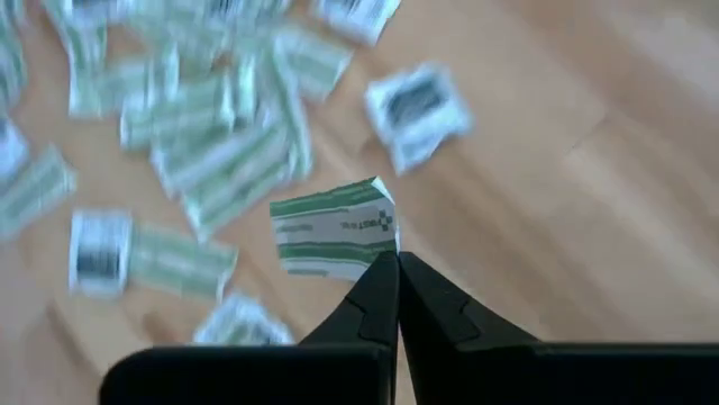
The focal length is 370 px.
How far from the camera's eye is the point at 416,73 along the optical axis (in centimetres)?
22.3

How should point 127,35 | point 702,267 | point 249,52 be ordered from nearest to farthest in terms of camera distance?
point 702,267 < point 249,52 < point 127,35

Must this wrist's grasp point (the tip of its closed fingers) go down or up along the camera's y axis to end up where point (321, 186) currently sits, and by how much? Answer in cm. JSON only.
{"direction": "up", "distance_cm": 2.9}

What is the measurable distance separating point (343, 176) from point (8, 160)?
26.1cm

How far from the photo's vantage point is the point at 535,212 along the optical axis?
8.04 inches

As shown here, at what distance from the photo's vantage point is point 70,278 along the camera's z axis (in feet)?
0.831

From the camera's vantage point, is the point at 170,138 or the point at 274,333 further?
the point at 170,138

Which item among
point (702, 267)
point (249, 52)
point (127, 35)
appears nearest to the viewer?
point (702, 267)

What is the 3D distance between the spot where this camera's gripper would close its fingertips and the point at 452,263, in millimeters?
109

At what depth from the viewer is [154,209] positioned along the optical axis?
246 mm

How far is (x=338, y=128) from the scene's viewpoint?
22.9 cm

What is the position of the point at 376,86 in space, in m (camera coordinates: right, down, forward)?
(0.007, -0.072, 0.226)

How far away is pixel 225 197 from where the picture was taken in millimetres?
236

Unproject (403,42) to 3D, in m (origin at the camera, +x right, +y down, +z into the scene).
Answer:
(0.024, -0.100, 0.227)

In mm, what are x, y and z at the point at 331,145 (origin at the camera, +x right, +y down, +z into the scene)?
(-21, -35, 229)

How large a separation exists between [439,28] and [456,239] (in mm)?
129

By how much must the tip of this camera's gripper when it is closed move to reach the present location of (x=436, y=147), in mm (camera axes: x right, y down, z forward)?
(31, -51, 108)

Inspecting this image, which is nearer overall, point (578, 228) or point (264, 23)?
point (578, 228)

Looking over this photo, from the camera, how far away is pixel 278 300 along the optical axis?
0.740 feet

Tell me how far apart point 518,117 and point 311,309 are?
0.167 m

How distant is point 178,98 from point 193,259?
0.111m

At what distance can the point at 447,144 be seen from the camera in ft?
0.710

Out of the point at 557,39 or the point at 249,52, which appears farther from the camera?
the point at 249,52

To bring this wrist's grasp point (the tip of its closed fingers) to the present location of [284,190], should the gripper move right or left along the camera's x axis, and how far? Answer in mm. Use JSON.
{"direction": "left", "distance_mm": 62}

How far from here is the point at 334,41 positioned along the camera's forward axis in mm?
234

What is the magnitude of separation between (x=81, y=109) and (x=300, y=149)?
0.176m

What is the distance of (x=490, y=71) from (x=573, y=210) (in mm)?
94
